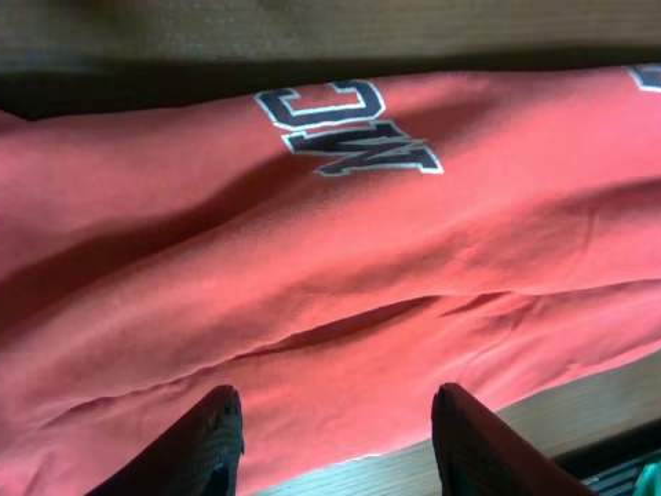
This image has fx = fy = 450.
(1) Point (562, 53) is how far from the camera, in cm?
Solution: ~19.6 cm
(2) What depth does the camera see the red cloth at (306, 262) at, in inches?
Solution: ~5.4 in
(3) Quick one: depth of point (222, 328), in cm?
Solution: ~14.2 cm
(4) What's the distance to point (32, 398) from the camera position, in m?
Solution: ~0.123 m
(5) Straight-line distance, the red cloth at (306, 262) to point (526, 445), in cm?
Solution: ~8.3 cm
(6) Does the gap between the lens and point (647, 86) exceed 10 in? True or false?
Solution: false
